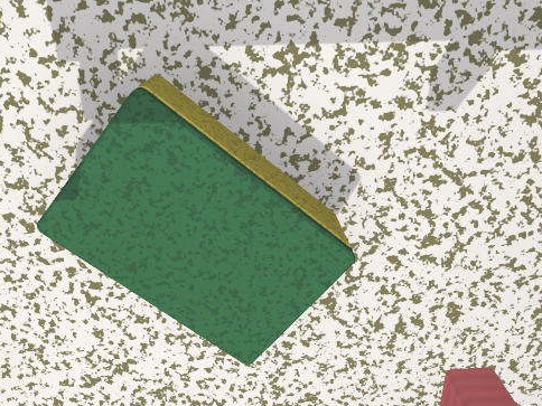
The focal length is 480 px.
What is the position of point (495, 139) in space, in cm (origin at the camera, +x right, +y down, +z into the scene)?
(8.6, -2.5, 19.0)

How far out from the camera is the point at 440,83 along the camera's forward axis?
0.180 meters

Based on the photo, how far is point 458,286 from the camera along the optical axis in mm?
214

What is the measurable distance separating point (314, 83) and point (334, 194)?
0.147 ft

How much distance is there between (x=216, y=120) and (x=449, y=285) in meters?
0.124

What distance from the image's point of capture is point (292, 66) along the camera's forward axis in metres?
0.175

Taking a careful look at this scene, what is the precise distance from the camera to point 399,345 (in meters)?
0.224

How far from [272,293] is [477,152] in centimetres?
9.8

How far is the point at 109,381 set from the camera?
0.223 meters

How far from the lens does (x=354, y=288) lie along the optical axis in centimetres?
21.1

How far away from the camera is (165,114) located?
0.141m

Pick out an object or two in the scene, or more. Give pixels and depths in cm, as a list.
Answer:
- sponge (198, 223): 15.4 cm

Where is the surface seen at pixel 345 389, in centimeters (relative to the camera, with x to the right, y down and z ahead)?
(3.5, 8.9, 23.2)

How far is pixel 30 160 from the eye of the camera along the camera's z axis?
0.181 m

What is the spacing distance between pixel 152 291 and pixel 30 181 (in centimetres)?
7.0
